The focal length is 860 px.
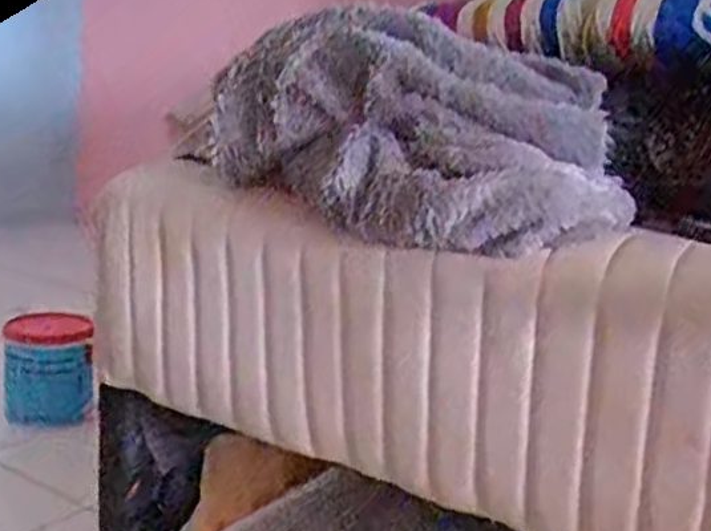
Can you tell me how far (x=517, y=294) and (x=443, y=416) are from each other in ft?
0.497

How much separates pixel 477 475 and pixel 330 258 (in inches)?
10.29

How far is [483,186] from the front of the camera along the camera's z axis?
30.27 inches

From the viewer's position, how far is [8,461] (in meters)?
1.773

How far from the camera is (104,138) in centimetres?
190.2

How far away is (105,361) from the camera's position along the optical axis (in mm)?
1138

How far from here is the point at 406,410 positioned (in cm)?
86.6

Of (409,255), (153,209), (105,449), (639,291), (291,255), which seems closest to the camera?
(639,291)

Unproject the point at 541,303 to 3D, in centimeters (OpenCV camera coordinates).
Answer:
(16.9, 3.4, 77.5)

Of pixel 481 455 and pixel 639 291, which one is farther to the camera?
pixel 481 455

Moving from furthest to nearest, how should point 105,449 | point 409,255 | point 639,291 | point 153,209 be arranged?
1. point 105,449
2. point 153,209
3. point 409,255
4. point 639,291

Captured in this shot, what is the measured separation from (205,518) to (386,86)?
81.7cm

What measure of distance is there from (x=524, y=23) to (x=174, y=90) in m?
1.018

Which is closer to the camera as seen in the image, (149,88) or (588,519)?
(588,519)

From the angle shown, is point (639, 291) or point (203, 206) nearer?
point (639, 291)

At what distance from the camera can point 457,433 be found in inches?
32.97

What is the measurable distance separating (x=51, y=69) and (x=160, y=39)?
0.397 meters

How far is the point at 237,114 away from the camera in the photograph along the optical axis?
94.3 cm

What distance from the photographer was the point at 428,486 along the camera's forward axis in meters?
0.865

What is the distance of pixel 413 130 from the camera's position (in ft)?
2.761

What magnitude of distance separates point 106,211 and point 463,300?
0.528m

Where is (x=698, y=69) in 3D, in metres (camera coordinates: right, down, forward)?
(0.370, -0.211, 0.917)

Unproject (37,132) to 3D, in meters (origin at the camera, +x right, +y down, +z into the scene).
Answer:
(-0.743, -0.313, 2.032)
